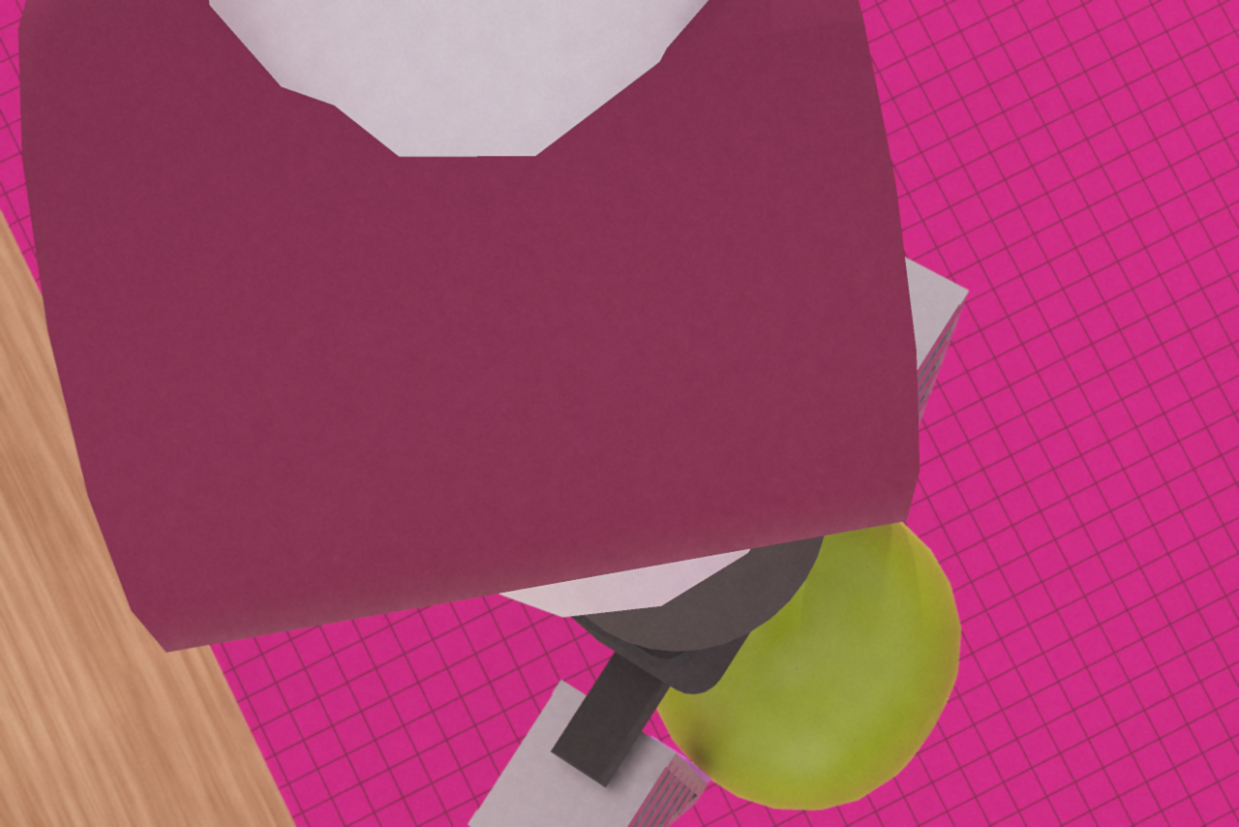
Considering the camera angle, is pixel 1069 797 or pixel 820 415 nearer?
pixel 820 415

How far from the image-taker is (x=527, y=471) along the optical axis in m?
0.302

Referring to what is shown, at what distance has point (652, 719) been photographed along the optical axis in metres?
0.811

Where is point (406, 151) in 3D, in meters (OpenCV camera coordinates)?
(-0.026, -0.032, 0.291)

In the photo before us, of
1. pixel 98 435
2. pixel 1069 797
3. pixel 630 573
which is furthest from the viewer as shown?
pixel 1069 797

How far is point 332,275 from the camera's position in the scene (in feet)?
0.948

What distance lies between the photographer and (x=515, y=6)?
28.2 centimetres

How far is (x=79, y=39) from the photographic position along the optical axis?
30.1cm

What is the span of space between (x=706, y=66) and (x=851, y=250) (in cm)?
2.9

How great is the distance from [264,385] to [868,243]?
0.076 meters

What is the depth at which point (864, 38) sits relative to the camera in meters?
0.293

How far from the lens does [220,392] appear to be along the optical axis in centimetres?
29.2

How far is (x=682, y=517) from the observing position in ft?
1.029

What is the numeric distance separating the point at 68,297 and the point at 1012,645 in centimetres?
57.1

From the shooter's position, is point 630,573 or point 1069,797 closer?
point 630,573

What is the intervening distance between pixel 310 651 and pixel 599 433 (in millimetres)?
530

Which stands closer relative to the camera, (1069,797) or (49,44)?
(49,44)

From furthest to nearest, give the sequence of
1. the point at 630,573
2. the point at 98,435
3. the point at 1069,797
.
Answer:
the point at 1069,797
the point at 630,573
the point at 98,435

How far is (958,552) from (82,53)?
0.559m

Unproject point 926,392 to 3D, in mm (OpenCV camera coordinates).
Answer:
(68, -5, 530)

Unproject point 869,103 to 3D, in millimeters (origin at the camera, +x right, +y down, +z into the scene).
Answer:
(31, -38, 292)

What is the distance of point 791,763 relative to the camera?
21.24 inches

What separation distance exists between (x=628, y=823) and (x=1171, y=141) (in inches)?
17.29
